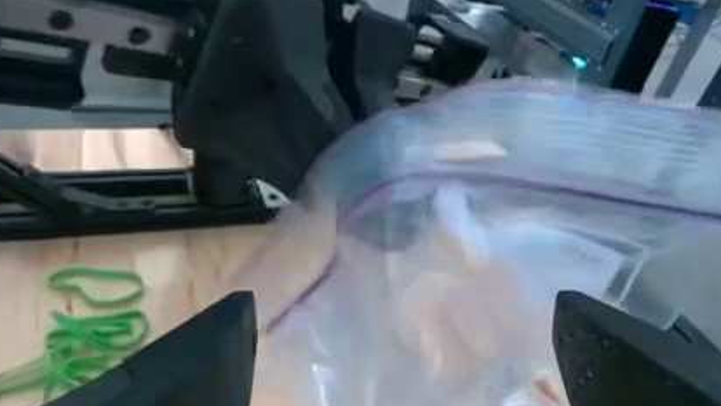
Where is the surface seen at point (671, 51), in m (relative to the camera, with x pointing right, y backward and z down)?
(1.705, -3.102, -0.830)

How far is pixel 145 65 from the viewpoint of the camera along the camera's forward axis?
6.53 inches

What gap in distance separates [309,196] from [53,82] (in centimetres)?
7.7

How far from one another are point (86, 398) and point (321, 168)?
0.098 m

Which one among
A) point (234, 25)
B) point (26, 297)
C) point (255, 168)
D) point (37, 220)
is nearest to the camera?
point (234, 25)

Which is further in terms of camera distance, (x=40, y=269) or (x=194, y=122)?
(x=40, y=269)

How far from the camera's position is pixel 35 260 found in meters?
0.456

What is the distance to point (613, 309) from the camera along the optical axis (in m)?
0.097

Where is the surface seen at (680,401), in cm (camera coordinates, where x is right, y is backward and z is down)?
(4.1, -7.1, 2.5)

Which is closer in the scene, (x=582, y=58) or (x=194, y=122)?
(x=194, y=122)

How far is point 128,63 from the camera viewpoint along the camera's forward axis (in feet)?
0.535

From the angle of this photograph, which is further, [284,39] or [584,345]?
[284,39]

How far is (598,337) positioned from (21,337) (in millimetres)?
420

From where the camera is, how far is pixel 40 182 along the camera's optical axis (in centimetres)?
45.4

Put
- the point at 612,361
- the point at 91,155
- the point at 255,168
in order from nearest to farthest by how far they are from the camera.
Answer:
the point at 612,361, the point at 255,168, the point at 91,155

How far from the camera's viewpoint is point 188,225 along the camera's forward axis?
0.524 metres

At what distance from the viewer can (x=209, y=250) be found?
1.666ft

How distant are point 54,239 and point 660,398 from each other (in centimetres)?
50.5

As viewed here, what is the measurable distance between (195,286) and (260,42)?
0.349m

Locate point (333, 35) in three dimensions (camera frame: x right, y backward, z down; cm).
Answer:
(-0.9, -18.3, -5.4)

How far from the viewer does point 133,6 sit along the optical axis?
154mm

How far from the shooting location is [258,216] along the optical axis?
0.547 meters

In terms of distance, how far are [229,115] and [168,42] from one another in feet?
0.087
